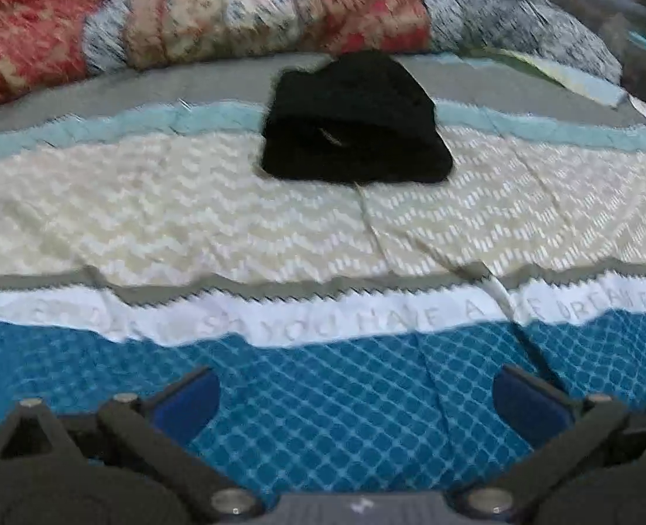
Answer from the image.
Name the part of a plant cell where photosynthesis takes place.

The chloroplast

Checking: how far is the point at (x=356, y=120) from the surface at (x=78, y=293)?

30.8 cm

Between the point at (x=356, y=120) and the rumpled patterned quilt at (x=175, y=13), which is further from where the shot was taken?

the rumpled patterned quilt

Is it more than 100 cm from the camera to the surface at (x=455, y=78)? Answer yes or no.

no

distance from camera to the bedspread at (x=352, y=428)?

24.5 cm

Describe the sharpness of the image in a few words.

Slightly soft and grainy

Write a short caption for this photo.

Gripper facing a dark cloth item on bedding

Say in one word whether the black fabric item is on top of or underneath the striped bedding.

On

